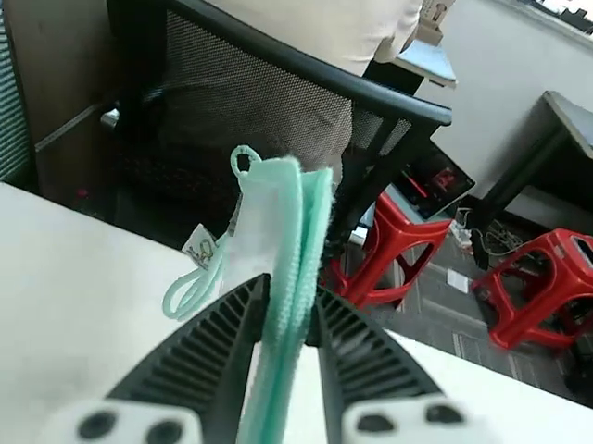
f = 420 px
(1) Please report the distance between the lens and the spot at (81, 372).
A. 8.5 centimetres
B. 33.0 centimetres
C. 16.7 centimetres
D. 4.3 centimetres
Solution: B.
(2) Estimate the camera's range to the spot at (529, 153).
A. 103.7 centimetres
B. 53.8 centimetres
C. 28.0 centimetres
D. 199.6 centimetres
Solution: D.
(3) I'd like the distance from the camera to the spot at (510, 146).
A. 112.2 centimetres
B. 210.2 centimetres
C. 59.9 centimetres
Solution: B.
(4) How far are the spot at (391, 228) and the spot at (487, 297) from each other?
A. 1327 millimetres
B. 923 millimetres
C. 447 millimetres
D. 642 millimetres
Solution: B.
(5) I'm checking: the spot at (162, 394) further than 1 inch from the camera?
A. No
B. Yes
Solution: B.
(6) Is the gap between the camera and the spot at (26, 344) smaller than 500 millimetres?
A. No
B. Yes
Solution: B.
